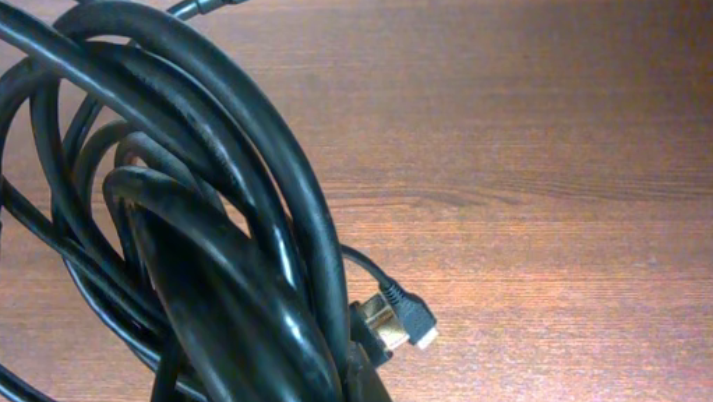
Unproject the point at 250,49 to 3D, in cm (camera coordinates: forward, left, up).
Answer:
(52.4, 12.5, 17.8)

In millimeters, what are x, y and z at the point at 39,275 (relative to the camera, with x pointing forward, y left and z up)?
(391, 290, -68)

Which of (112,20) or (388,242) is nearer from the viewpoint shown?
(112,20)

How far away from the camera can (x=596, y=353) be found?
1.260ft

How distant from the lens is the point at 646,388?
374mm

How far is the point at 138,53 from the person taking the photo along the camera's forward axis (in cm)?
7.8

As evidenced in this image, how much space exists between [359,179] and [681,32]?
16.94 inches

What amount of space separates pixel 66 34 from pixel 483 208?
0.40m

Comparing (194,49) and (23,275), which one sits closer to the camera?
(194,49)

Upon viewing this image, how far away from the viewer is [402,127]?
0.48m

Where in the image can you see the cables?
(144, 158)

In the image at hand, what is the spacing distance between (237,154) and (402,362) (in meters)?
0.33

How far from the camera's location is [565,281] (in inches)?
16.17

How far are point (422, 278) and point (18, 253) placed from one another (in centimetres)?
37.5

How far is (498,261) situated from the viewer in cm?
41.7

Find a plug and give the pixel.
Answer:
(398, 324)

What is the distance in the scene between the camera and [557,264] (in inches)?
16.46

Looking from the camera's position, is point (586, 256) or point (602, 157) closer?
point (586, 256)

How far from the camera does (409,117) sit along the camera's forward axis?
48.5 centimetres
